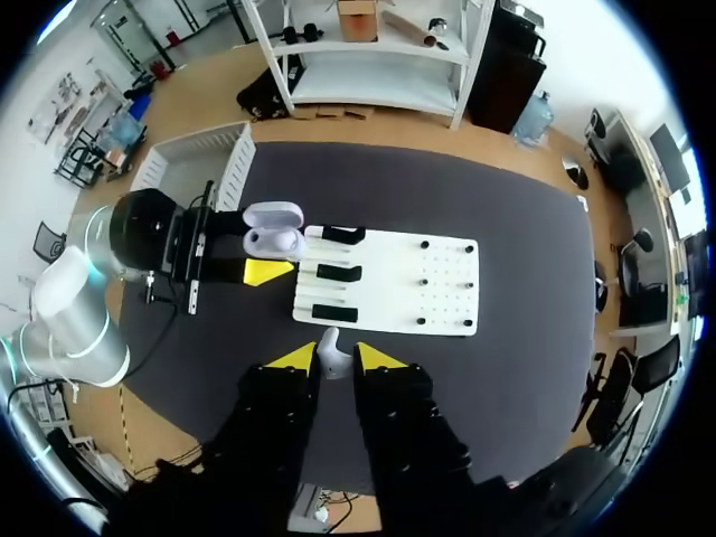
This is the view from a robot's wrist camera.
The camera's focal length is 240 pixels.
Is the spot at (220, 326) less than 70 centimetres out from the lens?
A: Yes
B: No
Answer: A
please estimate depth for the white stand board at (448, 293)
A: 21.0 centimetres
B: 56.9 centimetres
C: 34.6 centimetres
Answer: C
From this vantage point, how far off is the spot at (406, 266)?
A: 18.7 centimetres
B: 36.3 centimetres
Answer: B
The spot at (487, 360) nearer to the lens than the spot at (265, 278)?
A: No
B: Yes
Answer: A
